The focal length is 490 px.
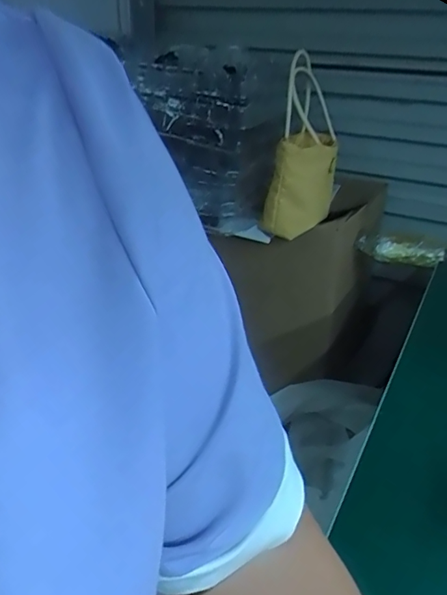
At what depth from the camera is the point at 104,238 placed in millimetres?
164

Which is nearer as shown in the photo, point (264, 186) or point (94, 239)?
point (94, 239)

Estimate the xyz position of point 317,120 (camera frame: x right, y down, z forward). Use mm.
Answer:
(150, -284, 785)

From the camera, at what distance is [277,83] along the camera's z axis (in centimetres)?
75.1

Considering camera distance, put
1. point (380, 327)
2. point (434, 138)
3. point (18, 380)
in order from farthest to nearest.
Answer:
point (380, 327) → point (434, 138) → point (18, 380)

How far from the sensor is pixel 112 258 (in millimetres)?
163

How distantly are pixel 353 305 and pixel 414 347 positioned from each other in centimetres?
39.3

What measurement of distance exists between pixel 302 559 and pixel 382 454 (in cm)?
37.2

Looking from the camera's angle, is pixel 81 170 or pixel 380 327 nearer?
pixel 81 170

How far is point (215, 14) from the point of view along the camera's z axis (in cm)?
103.9

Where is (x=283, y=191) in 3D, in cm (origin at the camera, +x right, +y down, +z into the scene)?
(8.6, -15.2, 70.4)

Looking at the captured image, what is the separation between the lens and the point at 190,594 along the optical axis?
23.3 cm

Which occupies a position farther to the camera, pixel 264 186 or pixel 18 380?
pixel 264 186

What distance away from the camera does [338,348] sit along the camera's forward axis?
3.459 ft

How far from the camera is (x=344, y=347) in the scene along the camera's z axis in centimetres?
104.7

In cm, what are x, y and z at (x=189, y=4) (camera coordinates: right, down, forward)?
(-7.7, -66.5, 110.7)

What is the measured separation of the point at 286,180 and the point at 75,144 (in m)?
0.564

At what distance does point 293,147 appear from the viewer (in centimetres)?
67.5

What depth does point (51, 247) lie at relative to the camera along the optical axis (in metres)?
0.154

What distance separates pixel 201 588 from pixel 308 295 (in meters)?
0.628

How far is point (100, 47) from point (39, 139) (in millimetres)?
51

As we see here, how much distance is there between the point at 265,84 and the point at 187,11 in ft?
1.453

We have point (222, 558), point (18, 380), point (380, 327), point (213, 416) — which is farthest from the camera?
point (380, 327)
